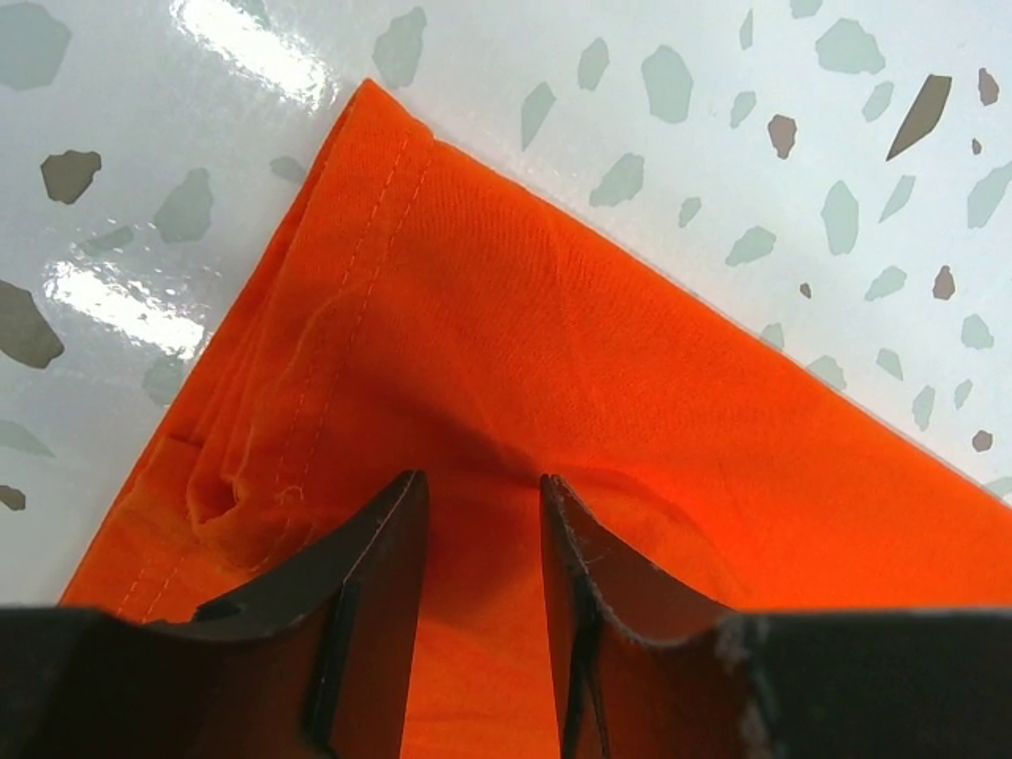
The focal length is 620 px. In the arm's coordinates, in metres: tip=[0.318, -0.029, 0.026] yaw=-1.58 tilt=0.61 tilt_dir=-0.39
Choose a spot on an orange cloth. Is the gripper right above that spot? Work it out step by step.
Orange cloth: at (430, 320)
Spot straight below the gripper: (468, 458)
Gap right in the picture ≈ -0.009 m
Gap up in the picture ≈ 0.038 m
Picture right, in the arm's axes = (cos(yaw), sin(yaw)) = (cos(-1.58), sin(-1.58)) = (-0.009, -1.000)
Picture up, in the arm's axes = (-sin(yaw), cos(yaw)) = (1.000, -0.009)
Move = gap right · picture right + gap up · picture up = -0.009 · (-0.009, -1.000) + 0.038 · (1.000, -0.009) = (0.038, 0.009) m
New position = tip + move = (0.318, -0.029) + (0.038, 0.009) = (0.356, -0.020) m
Distance to move = √(0.038² + 0.009²) = 0.039 m
Lined up (within 0.02 m)? 0.039 ≥ 0.02, so no
